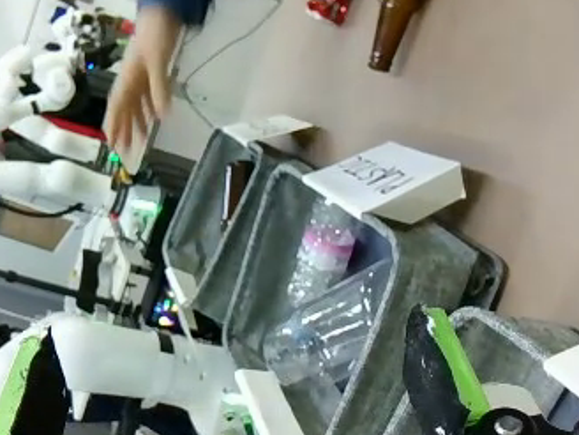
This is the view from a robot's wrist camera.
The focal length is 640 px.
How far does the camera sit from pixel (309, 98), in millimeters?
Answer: 895 mm
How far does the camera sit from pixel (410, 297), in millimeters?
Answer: 434 mm
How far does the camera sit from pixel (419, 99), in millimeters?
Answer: 638 mm
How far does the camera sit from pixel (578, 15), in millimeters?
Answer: 434 mm
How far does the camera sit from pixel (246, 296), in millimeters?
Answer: 662 mm
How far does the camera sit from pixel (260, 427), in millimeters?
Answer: 534 mm
